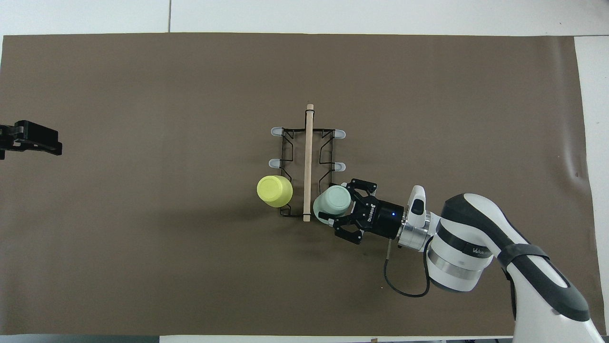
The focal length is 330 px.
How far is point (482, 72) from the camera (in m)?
0.885
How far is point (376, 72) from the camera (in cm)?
88.5
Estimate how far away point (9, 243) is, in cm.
83.7
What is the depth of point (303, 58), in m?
0.891
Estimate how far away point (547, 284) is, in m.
0.409
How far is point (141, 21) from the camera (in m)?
0.909
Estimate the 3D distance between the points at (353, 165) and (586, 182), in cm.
60.7
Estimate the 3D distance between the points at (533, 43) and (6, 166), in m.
1.453
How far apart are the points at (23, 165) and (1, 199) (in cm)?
10.1
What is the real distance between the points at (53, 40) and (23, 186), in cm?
41.3
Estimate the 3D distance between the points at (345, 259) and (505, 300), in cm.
41.0
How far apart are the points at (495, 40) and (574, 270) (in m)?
0.638
